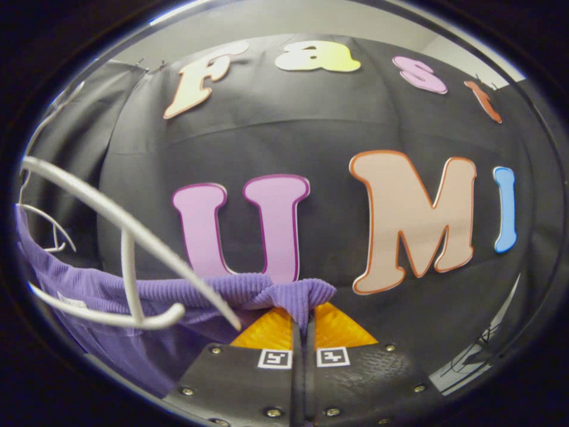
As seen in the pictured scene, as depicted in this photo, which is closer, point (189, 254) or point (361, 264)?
point (361, 264)

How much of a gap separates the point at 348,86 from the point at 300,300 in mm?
480

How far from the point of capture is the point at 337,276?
31.0 centimetres

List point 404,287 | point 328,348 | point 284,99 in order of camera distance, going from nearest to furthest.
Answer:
1. point 328,348
2. point 404,287
3. point 284,99

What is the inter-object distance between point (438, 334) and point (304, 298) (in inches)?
19.83

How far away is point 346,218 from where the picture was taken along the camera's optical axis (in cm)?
30.5

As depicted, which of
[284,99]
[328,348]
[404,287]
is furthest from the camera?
[284,99]

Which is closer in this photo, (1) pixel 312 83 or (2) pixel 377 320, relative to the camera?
(2) pixel 377 320

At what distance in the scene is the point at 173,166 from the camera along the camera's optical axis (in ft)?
1.223

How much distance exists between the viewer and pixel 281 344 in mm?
73

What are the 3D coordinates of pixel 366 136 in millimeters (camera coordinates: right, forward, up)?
(148, 301, 163)

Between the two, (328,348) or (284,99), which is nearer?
(328,348)

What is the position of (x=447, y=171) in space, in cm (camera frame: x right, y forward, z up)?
(32.8, 27.0, 10.1)

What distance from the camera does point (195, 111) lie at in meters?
0.378

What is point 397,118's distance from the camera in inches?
11.94

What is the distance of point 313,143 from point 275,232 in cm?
19.0

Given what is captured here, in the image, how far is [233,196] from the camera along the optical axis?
34.3 centimetres

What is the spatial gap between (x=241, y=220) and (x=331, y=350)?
0.302 m

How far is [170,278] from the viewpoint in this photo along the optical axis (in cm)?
36.5

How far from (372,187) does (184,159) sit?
38.8 centimetres

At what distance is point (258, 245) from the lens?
0.338 metres

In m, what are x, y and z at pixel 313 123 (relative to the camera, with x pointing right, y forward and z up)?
(0.052, 0.319, 0.193)

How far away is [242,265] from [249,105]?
0.380 m
